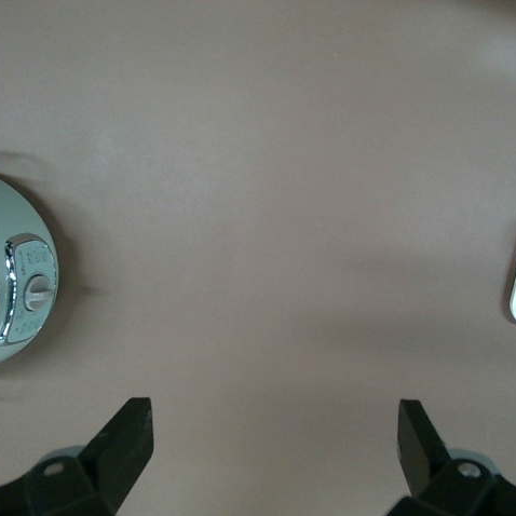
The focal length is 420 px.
The side offset from the fingertips to the rice cooker works out to 29.1 centimetres to the left.
The camera sees the rice cooker at a depth of 42.0 centimetres.
